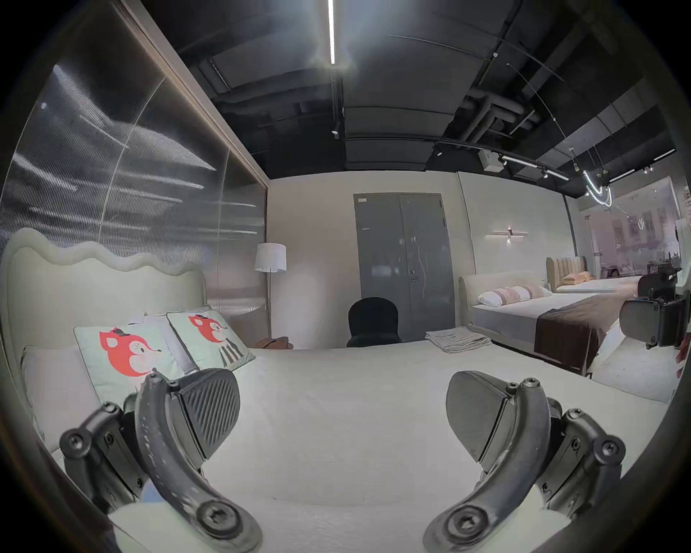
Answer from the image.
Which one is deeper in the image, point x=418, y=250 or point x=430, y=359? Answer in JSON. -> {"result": "point x=418, y=250"}
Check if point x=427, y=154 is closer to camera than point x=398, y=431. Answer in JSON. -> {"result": false}
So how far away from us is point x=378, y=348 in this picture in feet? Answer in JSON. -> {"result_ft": 4.0}
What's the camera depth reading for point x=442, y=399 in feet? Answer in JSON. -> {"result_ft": 1.8}
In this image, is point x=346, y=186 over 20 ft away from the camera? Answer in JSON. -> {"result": false}
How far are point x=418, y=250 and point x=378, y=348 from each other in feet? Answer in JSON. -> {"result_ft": 6.8}
